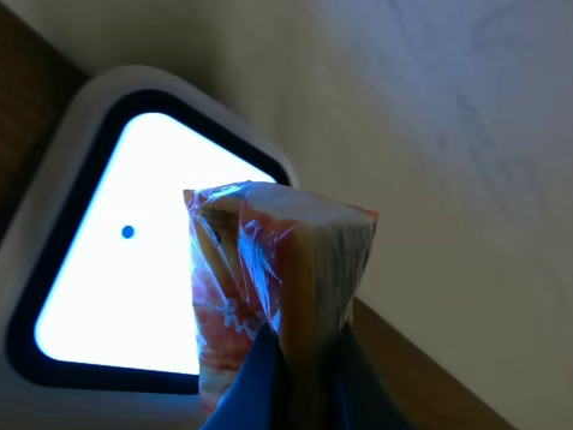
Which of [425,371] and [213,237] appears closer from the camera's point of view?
[213,237]

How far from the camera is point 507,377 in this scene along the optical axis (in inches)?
15.71

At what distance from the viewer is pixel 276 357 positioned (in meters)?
0.076

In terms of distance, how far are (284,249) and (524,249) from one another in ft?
0.650

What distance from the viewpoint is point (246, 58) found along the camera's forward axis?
166mm

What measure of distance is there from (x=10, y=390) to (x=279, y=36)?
0.143m

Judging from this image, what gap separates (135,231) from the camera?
0.373 ft

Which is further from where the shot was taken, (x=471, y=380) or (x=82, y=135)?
(x=471, y=380)

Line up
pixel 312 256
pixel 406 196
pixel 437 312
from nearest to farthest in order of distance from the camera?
pixel 312 256
pixel 406 196
pixel 437 312

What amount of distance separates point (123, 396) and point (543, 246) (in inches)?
8.60

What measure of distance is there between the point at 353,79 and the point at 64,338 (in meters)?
0.136

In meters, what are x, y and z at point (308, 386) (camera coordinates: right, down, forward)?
(0.004, 0.035, 0.079)

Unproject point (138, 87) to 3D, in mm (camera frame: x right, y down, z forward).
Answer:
(-40, -35, 108)

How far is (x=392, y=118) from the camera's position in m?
0.170

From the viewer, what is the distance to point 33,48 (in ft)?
0.576

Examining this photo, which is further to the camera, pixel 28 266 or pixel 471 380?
pixel 471 380

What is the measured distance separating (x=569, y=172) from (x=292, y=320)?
15.9cm

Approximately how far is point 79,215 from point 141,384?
53 mm

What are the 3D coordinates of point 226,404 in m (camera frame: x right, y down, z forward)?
(-0.009, 0.030, 0.061)

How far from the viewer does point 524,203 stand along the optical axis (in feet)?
0.624

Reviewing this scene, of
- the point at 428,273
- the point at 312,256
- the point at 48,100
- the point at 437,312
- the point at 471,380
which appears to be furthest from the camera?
the point at 471,380

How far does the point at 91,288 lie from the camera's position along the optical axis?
108 mm

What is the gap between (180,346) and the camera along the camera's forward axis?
0.414 ft
